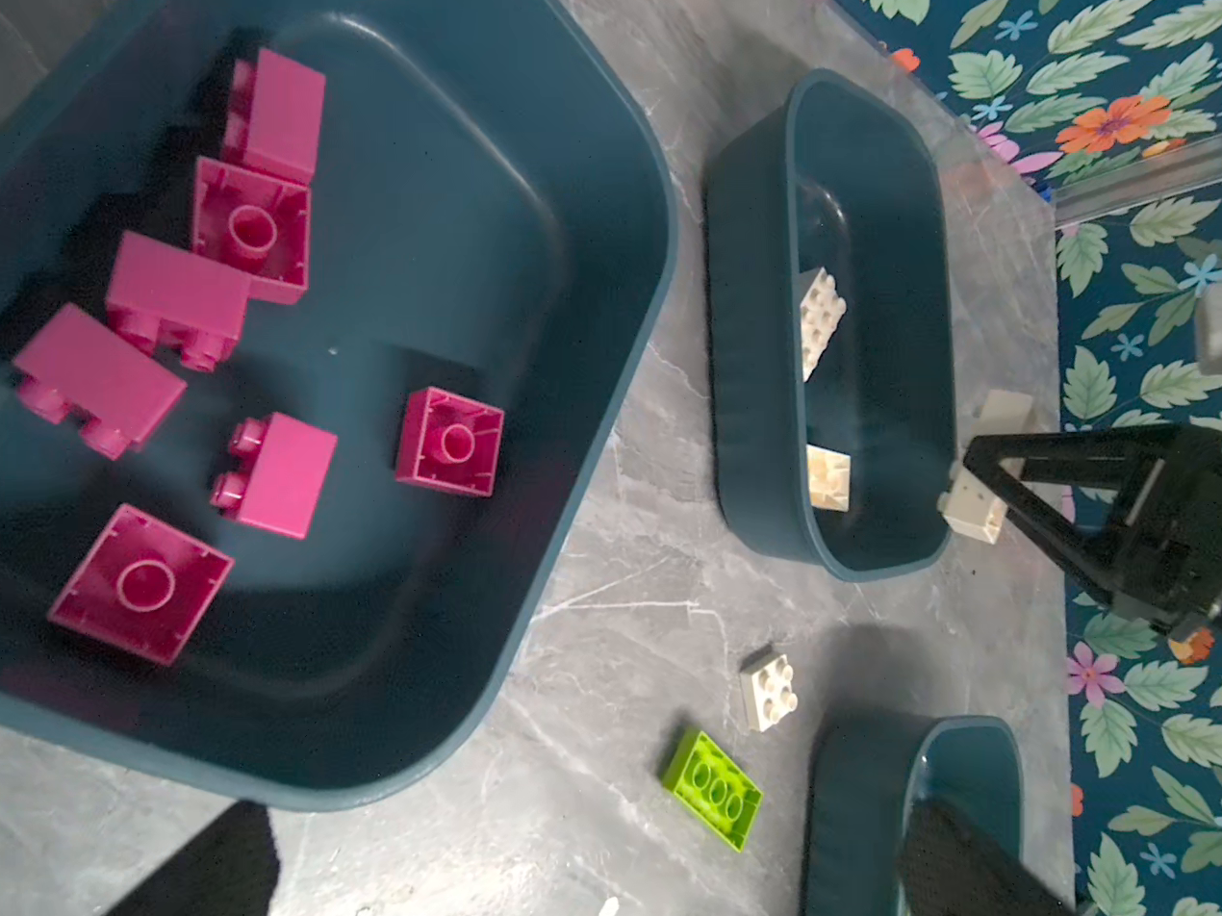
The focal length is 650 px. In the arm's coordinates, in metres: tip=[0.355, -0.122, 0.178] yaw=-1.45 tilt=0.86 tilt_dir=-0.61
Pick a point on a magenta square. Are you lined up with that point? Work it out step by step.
Magenta square: at (141, 589)
Spot straight below the gripper: (307, 685)
Offset right in the image ≈ -0.049 m
Offset up in the image ≈ 0.032 m
Image right, in the arm's axes = (cos(yaw), sin(yaw)) = (cos(-1.45), sin(-1.45)) = (0.121, -0.993)
Image up, in the arm's axes = (-sin(yaw), cos(yaw)) = (0.993, 0.121)
Move = offset right * image right + offset up * image up = -0.049 * (0.121, -0.993) + 0.032 * (0.993, 0.121) = (0.026, 0.053) m
Target = tip + move = (0.355, -0.122) + (0.026, 0.053) = (0.381, -0.069) m
Length of the move = sqrt(0.026^2 + 0.053^2) = 0.059 m
Lined up (within 0.02 m)? 0.059 >= 0.02, so no
